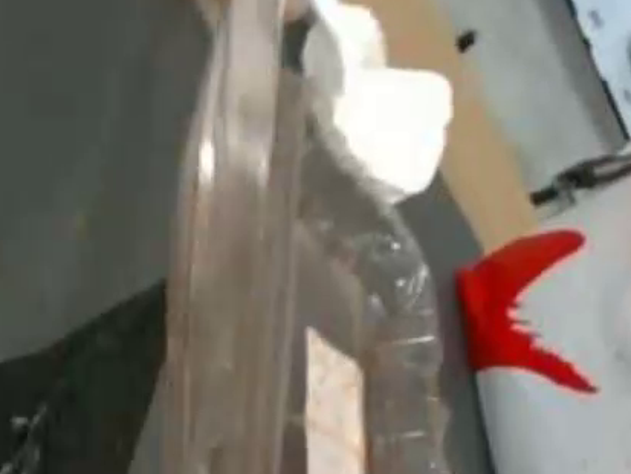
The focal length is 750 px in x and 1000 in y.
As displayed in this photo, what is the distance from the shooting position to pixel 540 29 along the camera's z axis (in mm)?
3136

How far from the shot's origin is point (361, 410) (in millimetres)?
272

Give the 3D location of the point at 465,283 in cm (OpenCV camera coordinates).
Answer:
(9.5, 2.2, 45.3)

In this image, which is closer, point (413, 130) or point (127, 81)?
point (127, 81)

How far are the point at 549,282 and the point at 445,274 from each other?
7.0 centimetres

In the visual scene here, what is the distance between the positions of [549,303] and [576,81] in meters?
3.074

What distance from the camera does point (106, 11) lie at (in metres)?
0.246

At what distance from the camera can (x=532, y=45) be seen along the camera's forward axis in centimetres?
317.7

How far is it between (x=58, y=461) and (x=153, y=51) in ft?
0.590

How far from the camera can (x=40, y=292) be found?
0.180m

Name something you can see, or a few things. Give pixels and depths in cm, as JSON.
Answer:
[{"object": "tray", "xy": [333, 448], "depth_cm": 25.0}]

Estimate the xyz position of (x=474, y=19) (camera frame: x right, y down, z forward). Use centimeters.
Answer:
(68.6, -68.8, 314.5)

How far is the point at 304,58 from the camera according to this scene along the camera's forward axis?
346 mm

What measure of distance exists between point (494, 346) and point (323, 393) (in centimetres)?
17.9

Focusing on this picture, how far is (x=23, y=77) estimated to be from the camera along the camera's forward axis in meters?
0.203

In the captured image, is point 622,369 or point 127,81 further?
point 622,369

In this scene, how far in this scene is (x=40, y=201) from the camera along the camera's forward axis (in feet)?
0.627

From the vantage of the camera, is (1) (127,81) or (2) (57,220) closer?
(2) (57,220)
